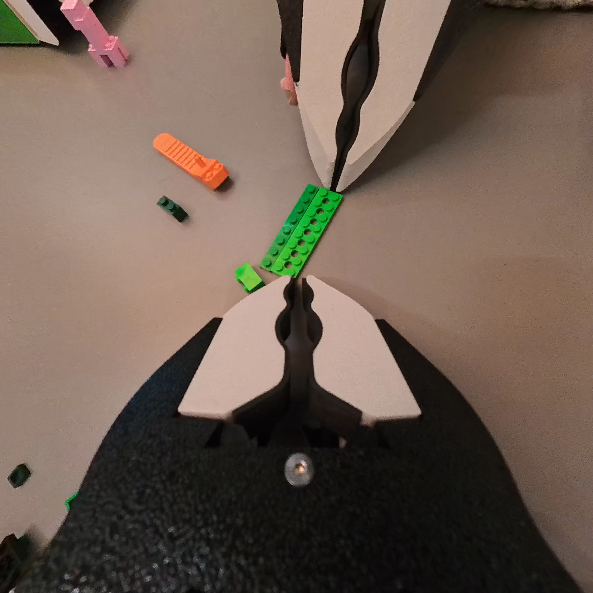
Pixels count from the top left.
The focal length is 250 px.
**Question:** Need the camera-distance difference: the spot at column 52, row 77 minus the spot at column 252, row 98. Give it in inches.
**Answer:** 1.5 inches.

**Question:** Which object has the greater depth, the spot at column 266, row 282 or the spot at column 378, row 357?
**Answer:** The spot at column 266, row 282.

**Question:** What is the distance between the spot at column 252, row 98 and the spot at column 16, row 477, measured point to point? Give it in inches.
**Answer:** 11.3 inches.

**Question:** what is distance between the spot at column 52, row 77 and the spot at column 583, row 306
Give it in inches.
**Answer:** 17.4 inches.

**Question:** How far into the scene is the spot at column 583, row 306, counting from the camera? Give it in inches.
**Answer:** 4.9 inches.

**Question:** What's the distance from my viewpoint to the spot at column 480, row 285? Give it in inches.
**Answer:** 5.3 inches.

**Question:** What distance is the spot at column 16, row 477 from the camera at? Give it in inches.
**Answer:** 5.3 inches.

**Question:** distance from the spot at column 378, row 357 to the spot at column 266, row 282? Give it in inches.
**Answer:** 3.5 inches.

